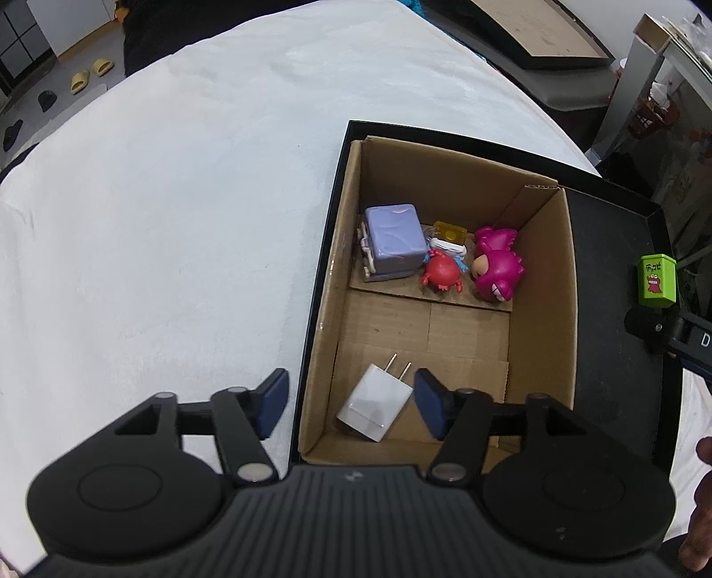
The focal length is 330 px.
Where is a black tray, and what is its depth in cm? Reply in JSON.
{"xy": [617, 275], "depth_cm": 27.4}
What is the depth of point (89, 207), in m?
0.291
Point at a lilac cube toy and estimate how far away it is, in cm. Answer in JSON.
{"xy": [394, 241], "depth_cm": 21.9}
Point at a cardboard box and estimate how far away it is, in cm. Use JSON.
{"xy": [548, 283], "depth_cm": 19.8}
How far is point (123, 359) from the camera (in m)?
0.242
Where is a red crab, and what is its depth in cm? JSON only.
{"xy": [442, 273], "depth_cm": 23.4}
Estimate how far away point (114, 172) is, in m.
0.305
